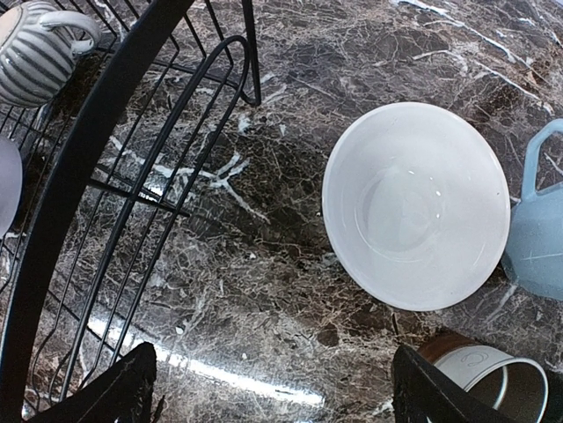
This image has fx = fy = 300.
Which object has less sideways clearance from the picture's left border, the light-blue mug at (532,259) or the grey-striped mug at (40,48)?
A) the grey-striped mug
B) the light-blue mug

A

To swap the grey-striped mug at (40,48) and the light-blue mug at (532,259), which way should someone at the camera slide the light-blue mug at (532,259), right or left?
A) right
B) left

B

